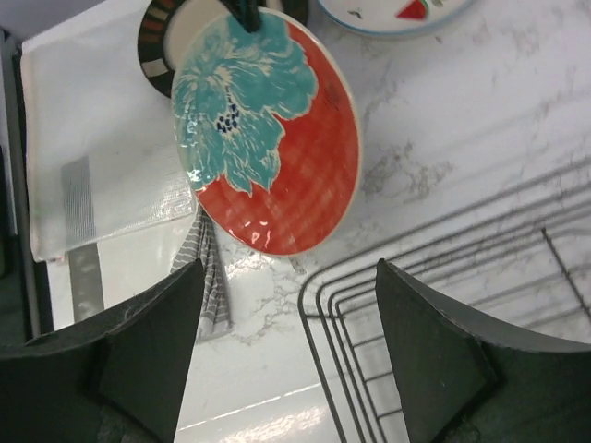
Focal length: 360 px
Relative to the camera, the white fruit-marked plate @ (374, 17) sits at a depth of 41.4 centimeters.
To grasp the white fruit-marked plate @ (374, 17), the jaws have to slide right.
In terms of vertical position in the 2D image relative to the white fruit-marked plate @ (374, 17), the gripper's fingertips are further down.
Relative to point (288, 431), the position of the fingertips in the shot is higher.
